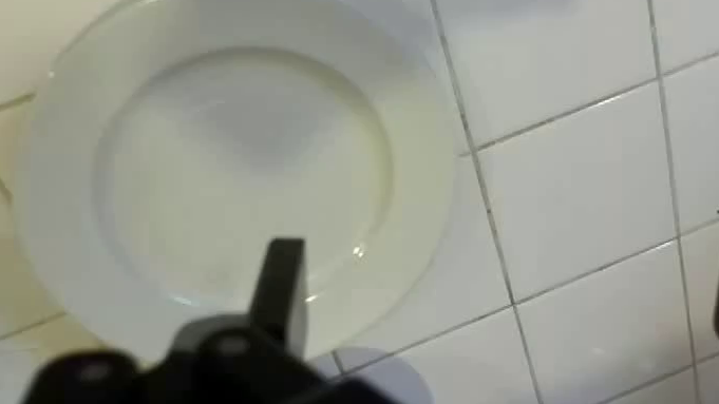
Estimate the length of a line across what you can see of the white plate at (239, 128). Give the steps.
True span ≈ 20.7 cm
Edge pixels: (17, 177), (452, 163)
Span in the image = √((452 - 17)² + (177 - 163)²) = 435 px
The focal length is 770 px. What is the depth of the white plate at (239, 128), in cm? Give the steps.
Distance = focal length · true span / span in the image = 770 · 20.7 / 435 = 36.6 cm
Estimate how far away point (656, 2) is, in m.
0.40
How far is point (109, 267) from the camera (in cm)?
38.0
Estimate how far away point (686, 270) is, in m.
0.49
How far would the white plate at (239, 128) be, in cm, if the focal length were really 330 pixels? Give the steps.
Distance = focal length · true span / span in the image = 330 · 20.7 / 435 = 15.7 cm
